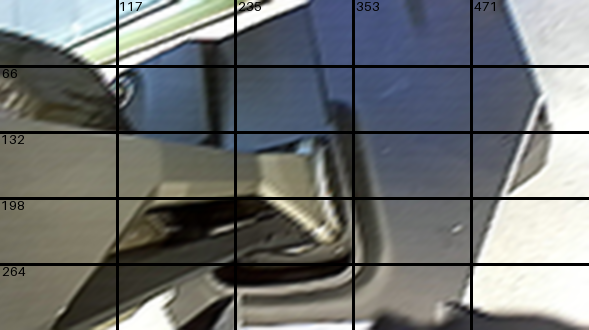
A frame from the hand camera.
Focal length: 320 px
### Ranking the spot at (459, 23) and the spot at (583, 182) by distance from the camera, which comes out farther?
The spot at (583, 182)

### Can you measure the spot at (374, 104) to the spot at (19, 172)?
34.0 centimeters

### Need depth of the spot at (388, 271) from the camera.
35.3 centimeters

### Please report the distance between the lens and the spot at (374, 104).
38.2 centimeters

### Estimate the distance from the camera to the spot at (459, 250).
33.6 centimeters

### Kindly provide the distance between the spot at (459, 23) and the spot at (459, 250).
25.5 centimeters

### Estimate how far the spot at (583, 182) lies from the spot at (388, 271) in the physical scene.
45.5 centimeters

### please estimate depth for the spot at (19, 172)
11.1 centimeters

